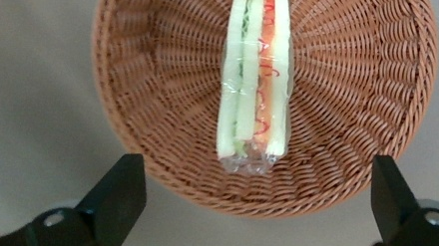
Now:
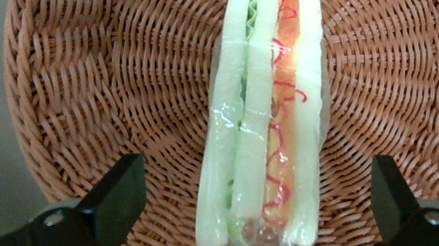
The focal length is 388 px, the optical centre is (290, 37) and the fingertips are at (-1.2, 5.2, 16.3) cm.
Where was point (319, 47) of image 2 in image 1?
[288, 42]
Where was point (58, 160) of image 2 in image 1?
[129, 122]
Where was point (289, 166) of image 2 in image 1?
[267, 112]
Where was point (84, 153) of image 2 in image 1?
[143, 118]
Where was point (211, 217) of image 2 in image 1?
[225, 141]
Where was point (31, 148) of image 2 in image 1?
[113, 115]
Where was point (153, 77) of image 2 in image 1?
[184, 66]
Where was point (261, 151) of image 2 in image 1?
[252, 105]
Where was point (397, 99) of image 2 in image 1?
[350, 73]
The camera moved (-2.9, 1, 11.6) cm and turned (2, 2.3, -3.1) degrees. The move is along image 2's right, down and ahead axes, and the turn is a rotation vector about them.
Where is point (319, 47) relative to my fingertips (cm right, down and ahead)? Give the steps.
In image 1: (288, 42)
Lens distortion: small
With the camera's turn undone = (288, 42) rotated by (-2, -2.3, 3.1) degrees = (272, 55)
Shift in x = 272 - 319 = -47 px
Pixels from centre = 272 - 290 = -18 px
Depth = (focal length * move right - pixels from centre * move ahead) / shift = (388 * (-2.9) - (-18) * 11.6) / (-47) = (-1125.2 - (-208.8)) / (-47) = -916.4 / (-47) = 19.5 cm
Right of the camera = (x - centre x) * depth / focal length = (319 - 290) * 19.5 / 388 = 1.5 cm
Down from the camera = (y - centre y) * depth / focal length = (47 - 37) * 19.5 / 388 = 0.5 cm
Offset = (right, down, depth) - fingertips = (1.5, 0.5, 19.5) - (-1.2, 5.2, 16.3) = (2.7, -4.7, 3.2) cm
Between the fingers? no
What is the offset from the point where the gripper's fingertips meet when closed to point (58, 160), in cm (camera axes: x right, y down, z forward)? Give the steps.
In image 1: (129, 122)
Lens distortion: small
With the camera's turn undone = (129, 122) rotated by (-2, -2.3, 3.1) degrees = (104, 128)
Shift in x = 104 - 58 = 46 px
Pixels from centre = 104 - 290 = -186 px
Depth = (focal length * move right - pixels from centre * move ahead) / shift = (388 * (-2.9) - (-186) * 11.6) / 46 = (-1125.2 - (-2157.6)) / 46 = 1032.4 / 46 = 22.4 cm
Right of the camera = (x - centre x) * depth / focal length = (58 - 290) * 22.4 / 388 = -13.4 cm
Down from the camera = (y - centre y) * depth / focal length = (160 - 37) * 22.4 / 388 = 7.1 cm
Offset = (right, down, depth) - fingertips = (-13.4, 7.1, 22.4) - (-1.2, 5.2, 16.3) = (-12.2, 1.9, 6.1) cm
Between the fingers? no
